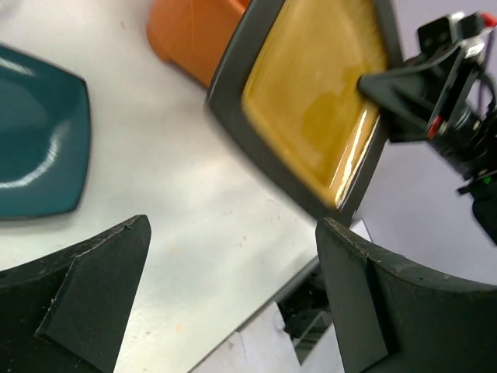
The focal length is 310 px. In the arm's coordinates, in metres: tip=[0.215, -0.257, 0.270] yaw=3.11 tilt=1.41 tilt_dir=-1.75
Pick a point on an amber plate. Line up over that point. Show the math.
Amber plate: pixel (311, 101)
Going straight down, the gripper lands at: (72, 284)
Gap right in the image ≈ 0.061 m
Gap up in the image ≈ 0.106 m
Image right, in the arm's axes = (cos(yaw), sin(yaw)) = (cos(3.11), sin(3.11)) = (-1.000, 0.032)
Image up, in the arm's axes = (-sin(yaw), cos(yaw)) = (-0.032, -1.000)
Move = gap right × image right + gap up × image up = 0.061 × (-1.000, 0.032) + 0.106 × (-0.032, -1.000) = (-0.064, -0.104) m
Goal = tip + move = (0.215, -0.257) + (-0.064, -0.104) = (0.151, -0.361) m
Distance to move = √((-0.064)² + (-0.104)²) = 0.122 m
Lined up already (within 0.02 m)? 0.122 ≥ 0.02, so no
